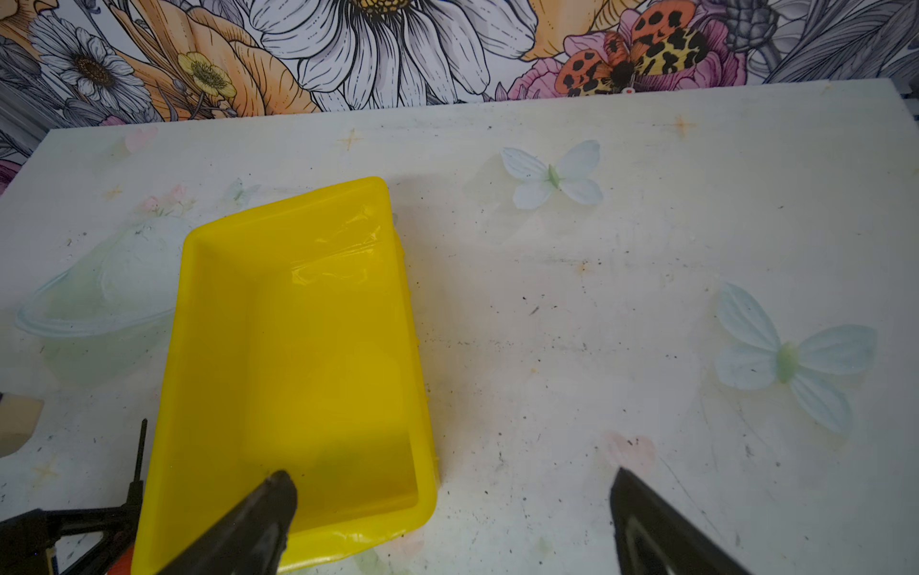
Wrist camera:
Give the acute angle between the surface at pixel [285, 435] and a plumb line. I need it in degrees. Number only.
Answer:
90
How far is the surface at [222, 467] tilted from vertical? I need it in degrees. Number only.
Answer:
4
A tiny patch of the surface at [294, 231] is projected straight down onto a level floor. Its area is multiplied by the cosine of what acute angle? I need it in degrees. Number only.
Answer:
87
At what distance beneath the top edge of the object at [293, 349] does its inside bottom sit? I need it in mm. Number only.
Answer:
72
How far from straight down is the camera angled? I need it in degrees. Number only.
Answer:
27
